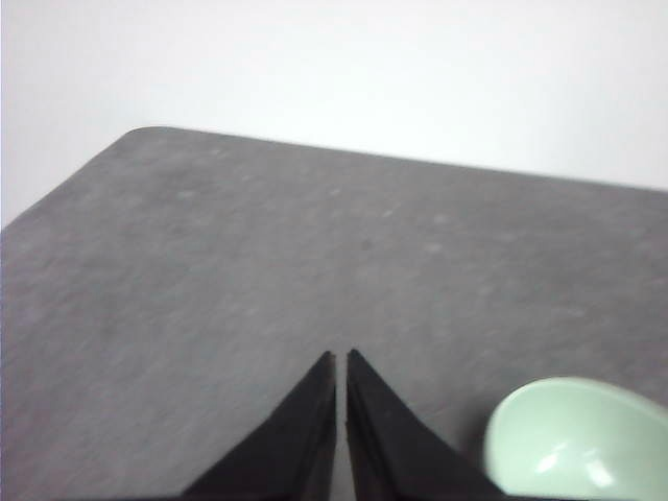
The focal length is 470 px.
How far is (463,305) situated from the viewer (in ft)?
1.44

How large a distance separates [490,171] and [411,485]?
735 millimetres

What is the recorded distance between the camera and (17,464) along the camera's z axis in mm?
257

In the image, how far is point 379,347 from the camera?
1.230 feet

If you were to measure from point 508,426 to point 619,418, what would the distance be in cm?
7.8

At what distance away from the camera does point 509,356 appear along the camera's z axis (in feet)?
1.27

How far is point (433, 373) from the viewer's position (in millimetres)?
359

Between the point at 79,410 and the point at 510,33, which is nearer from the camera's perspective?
the point at 79,410

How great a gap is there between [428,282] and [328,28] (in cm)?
39.5

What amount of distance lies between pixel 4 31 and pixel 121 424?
2.041 feet

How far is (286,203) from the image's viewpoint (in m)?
0.57

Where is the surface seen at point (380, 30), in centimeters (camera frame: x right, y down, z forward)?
(5.3, -30.1, 65.0)

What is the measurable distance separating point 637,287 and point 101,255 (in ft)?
1.76

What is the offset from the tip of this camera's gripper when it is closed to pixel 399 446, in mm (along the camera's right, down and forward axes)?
(8, 2, -45)

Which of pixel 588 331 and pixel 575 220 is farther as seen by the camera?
pixel 575 220

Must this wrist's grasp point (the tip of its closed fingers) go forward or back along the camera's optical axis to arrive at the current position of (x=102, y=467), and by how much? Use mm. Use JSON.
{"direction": "forward", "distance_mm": 140}

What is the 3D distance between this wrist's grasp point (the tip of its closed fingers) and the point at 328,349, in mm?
247

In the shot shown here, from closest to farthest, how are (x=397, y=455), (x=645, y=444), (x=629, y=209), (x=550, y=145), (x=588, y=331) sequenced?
(x=397, y=455) < (x=645, y=444) < (x=588, y=331) < (x=629, y=209) < (x=550, y=145)

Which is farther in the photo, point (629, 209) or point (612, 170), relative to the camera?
point (612, 170)

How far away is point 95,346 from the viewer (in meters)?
0.34

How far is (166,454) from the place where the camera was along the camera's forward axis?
0.902 feet

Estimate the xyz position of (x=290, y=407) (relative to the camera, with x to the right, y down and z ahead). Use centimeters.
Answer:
(-1.0, 3.1, 9.2)

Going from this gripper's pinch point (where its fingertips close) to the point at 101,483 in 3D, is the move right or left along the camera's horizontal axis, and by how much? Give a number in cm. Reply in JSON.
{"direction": "left", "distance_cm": 13.0}

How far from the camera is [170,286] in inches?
15.90

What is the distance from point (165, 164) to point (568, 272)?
502 mm

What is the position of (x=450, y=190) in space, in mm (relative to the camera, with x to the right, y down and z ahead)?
(152, -85, 664)

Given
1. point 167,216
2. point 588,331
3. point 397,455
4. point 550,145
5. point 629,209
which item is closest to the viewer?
point 397,455
